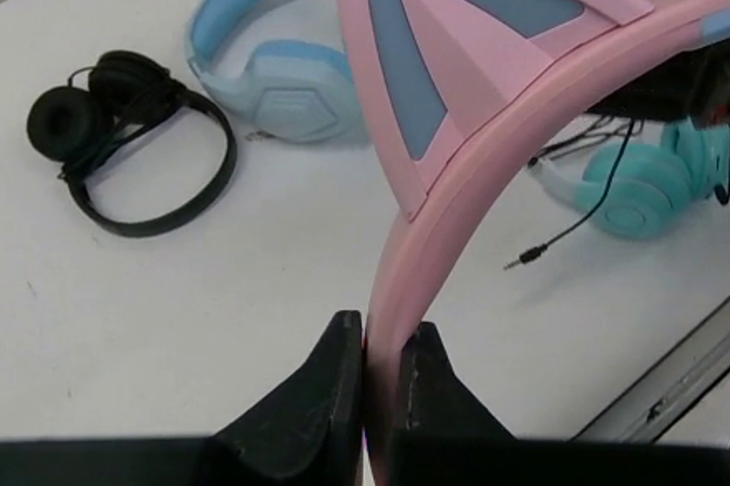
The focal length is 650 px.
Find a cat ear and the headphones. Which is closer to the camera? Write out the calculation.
Cat ear: at (460, 9), depth ≈ 10.3 cm
Headphones: at (77, 126), depth ≈ 55.8 cm
Compare the depths: 10.3 < 55.8
Closer: cat ear
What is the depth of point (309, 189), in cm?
59.1
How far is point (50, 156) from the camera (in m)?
0.561
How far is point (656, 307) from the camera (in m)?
0.553
